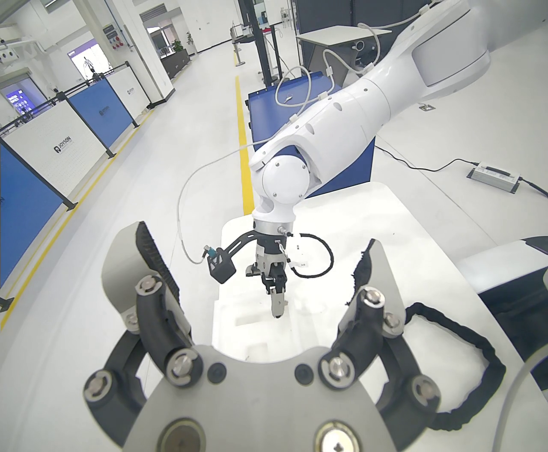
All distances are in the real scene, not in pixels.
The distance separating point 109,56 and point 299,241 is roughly 6.3 meters.
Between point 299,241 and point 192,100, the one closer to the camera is point 299,241.
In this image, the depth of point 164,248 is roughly 1.7 meters.
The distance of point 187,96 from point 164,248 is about 4.9 meters.
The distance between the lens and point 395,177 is 1.5 meters.
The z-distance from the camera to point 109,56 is 4.2 meters.
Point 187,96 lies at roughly 5.0 meters from the camera.
